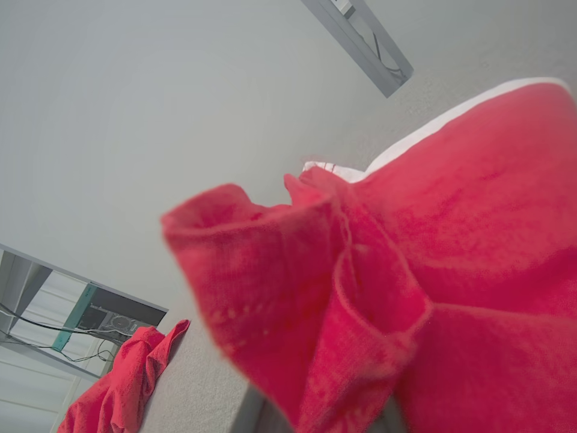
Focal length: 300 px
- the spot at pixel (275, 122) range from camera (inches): 25.3
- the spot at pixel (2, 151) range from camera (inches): 28.4
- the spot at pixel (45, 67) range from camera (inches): 23.6
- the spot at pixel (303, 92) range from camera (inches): 23.6
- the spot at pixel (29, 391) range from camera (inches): 91.6
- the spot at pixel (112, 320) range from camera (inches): 55.6
